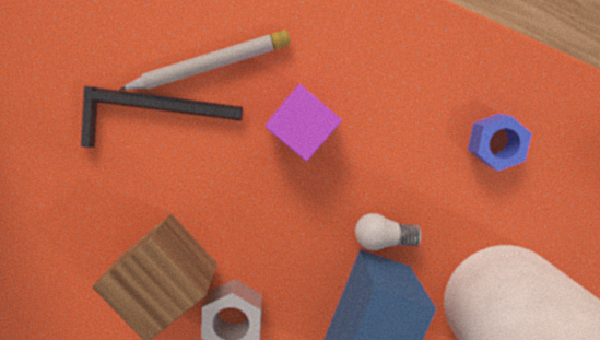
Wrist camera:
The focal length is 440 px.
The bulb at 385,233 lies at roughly 24 cm from the camera.
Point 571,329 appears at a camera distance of 18 cm.
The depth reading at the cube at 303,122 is 21 cm.
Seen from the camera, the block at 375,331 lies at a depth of 22 cm.
